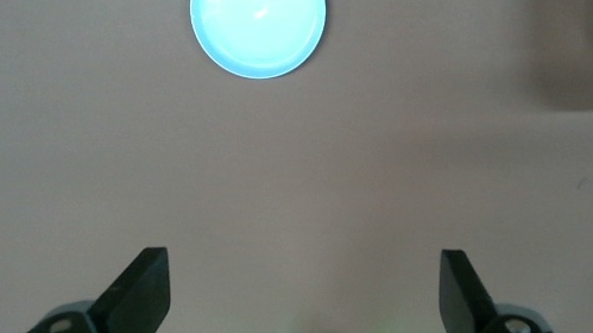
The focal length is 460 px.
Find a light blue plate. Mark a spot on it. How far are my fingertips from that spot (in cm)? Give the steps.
Where the fingertips would meet: pixel (303, 275), depth ~ 16.4 cm
Light blue plate: pixel (259, 4), depth ~ 62.4 cm
Ahead = object depth - fingertip depth = 62.4 - 16.4 = 46.0 cm
Right of the fingertips ~ -8.9 cm
Down from the fingertips ~ -19.4 cm
Total distance = sqrt(ahead**2 + right**2 + down**2) = sqrt(46.0**2 + (-8.9)**2 + (-19.4)**2) = 50.7 cm
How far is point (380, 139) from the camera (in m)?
0.665
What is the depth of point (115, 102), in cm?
66.9
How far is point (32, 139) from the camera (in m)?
0.685
